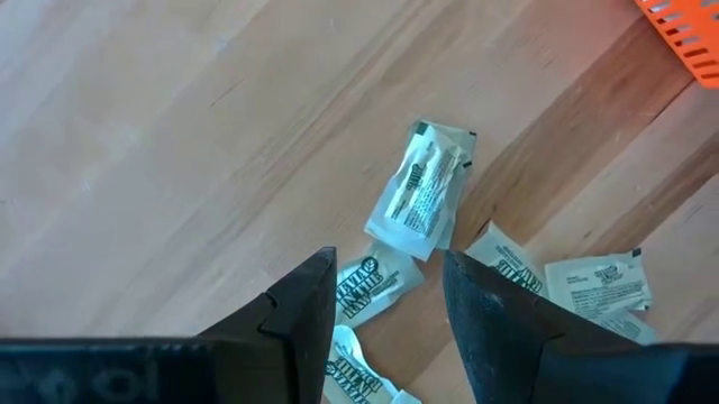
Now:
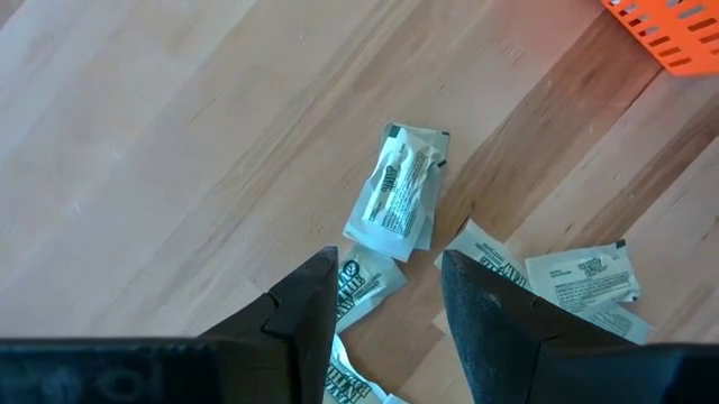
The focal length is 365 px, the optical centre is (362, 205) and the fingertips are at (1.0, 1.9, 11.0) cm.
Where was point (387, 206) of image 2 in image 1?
[411, 204]
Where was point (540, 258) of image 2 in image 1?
[559, 264]
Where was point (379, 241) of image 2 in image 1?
[400, 239]
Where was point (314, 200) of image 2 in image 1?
[335, 194]
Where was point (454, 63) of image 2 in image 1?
[486, 61]
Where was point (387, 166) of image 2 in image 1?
[413, 164]
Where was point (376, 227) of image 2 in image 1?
[398, 225]
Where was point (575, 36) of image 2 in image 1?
[609, 42]
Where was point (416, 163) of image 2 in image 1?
[442, 162]
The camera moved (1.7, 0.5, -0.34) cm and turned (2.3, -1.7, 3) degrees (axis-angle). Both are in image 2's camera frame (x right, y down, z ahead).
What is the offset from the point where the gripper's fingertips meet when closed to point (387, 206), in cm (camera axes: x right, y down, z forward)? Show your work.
Same point in image 1: (411, 204)
Lens distortion: small
Corrected for the turn = (411, 204) rotated by (-2.3, 1.7, -3) degrees = (422, 216)
Disparity in x = 422 - 387 = 35 px
Pixels from centre = 422 - 362 = 60 px
Depth = (focal length × move right - pixels from centre × move ahead) / disparity = (365 × 1.7 - 60 × (-0.34)) / 35 = (620.5 - (-20.4)) / 35 = 640.9 / 35 = 18.3 cm
Right of the camera = (x - centre x) × depth / focal length = (387 - 362) × 18.3 / 365 = 1.3 cm
Down from the camera = (y - centre y) × depth / focal length = (206 - 205) × 18.3 / 365 = 0.1 cm
Offset = (right, down, depth) - fingertips = (1.3, 0.1, 18.3) - (1.0, 1.9, 11.0) = (0.3, -1.8, 7.3) cm
Between the fingers? no
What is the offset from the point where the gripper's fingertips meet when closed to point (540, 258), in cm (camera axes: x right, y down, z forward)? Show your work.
Same point in image 1: (559, 264)
Lens distortion: small
Corrected for the turn = (559, 264) rotated by (-2.3, 1.7, -3) degrees = (578, 269)
Disparity in x = 578 - 540 = 38 px
Pixels from centre = 578 - 362 = 216 px
Depth = (focal length × move right - pixels from centre × move ahead) / disparity = (365 × 1.7 - 216 × (-0.34)) / 38 = (620.5 - (-73.44)) / 38 = 693.94 / 38 = 18.3 cm
Right of the camera = (x - centre x) × depth / focal length = (540 - 362) × 18.3 / 365 = 8.9 cm
Down from the camera = (y - centre y) × depth / focal length = (258 - 205) × 18.3 / 365 = 2.7 cm
Offset = (right, down, depth) - fingertips = (8.9, 2.7, 18.3) - (1.0, 1.9, 11.0) = (7.9, 0.8, 7.3) cm
Between the fingers? no
